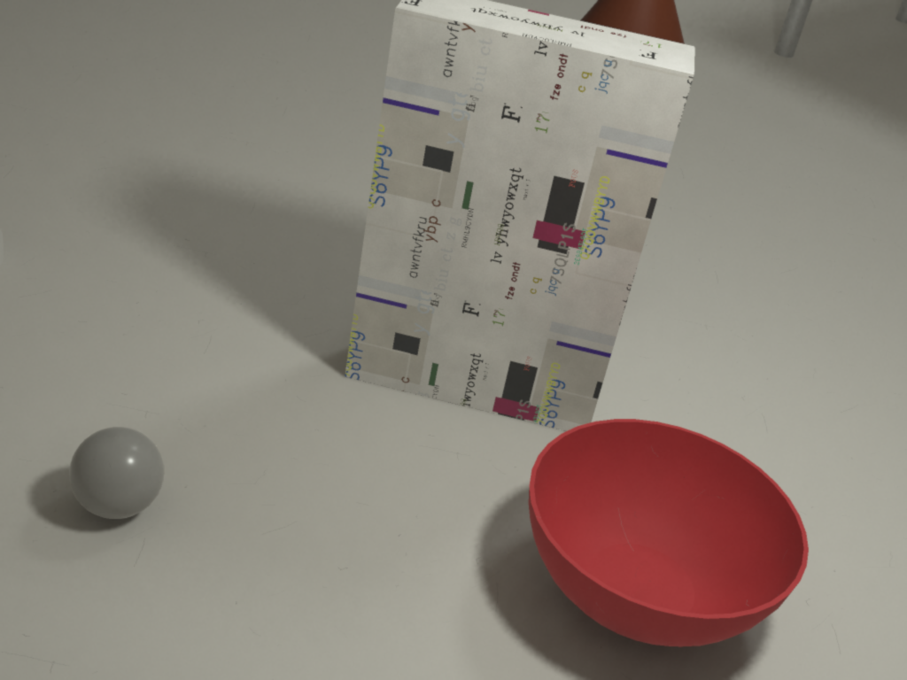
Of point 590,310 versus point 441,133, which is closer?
point 441,133

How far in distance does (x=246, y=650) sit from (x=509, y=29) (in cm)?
40.3

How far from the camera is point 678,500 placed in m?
0.79

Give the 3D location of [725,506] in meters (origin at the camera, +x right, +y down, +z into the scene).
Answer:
(0.182, 0.111, 0.775)

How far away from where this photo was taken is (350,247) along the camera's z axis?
1.04 meters

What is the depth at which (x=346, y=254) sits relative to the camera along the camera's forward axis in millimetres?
1030

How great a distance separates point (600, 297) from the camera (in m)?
0.81

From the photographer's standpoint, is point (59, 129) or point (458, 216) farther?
point (59, 129)

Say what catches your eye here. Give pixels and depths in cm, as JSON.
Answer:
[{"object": "box", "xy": [510, 204], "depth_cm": 77.9}]

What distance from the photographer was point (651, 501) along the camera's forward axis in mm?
791

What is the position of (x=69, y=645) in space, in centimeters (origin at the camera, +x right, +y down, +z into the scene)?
(-21.3, 16.9, 64.2)

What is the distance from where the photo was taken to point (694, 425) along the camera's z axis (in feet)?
2.97

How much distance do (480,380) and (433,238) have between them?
0.395 feet

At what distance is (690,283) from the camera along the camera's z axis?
108.8 centimetres

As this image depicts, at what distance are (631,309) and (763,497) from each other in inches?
12.14

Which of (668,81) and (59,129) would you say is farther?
(59,129)

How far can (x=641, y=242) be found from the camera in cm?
77.6

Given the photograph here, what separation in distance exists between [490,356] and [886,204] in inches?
26.49
